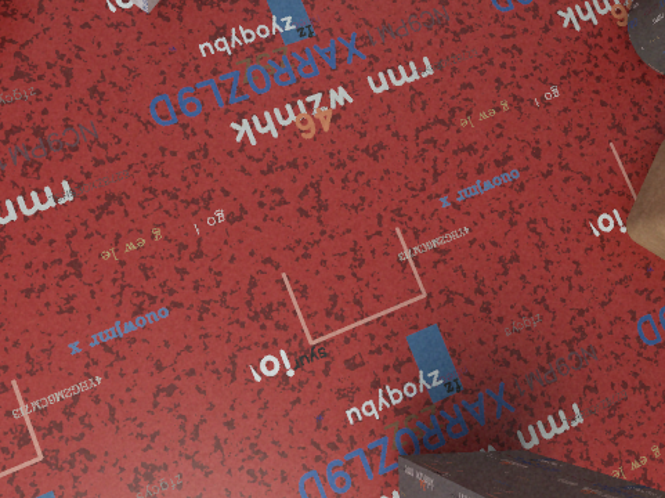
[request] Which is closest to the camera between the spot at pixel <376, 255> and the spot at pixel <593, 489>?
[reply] the spot at pixel <593, 489>
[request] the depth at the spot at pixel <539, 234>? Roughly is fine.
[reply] 53 cm
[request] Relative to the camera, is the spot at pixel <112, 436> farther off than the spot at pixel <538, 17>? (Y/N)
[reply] N
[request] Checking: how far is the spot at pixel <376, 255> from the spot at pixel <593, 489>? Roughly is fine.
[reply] 20 cm
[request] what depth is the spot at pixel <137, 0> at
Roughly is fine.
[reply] 48 cm
